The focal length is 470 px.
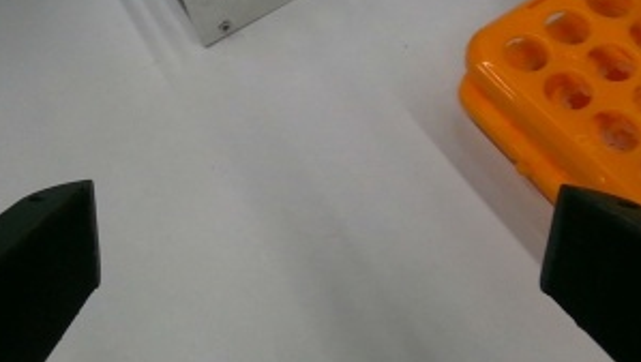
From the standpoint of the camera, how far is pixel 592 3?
0.697ft

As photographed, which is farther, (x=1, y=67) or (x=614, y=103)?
(x=1, y=67)

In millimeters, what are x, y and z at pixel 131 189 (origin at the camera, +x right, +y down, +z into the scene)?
(-100, 5, 239)

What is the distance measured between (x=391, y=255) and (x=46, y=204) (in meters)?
0.17

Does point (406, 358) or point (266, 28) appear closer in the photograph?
point (406, 358)

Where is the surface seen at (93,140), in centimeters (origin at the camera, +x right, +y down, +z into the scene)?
(-12.9, -2.3, 25.2)

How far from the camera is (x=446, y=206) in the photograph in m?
0.23

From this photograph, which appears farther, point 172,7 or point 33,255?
point 172,7

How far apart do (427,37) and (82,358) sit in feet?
0.79

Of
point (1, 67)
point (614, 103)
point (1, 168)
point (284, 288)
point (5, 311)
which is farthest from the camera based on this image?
point (1, 67)

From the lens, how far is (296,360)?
20.4 centimetres

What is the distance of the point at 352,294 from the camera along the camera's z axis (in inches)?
8.39

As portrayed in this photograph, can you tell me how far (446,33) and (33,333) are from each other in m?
0.25

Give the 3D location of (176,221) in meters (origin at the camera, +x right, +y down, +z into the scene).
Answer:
(-0.073, 0.021, 0.231)

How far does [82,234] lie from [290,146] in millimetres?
164

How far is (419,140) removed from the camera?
0.788 ft

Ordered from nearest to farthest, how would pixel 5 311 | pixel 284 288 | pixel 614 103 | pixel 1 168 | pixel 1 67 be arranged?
pixel 5 311
pixel 614 103
pixel 284 288
pixel 1 168
pixel 1 67

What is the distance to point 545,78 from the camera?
0.19 meters

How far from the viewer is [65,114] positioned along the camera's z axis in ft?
0.85

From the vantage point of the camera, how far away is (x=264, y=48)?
268 millimetres

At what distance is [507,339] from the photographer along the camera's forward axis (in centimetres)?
20.3

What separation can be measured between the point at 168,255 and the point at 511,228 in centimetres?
16.1

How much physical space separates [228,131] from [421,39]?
0.12 m
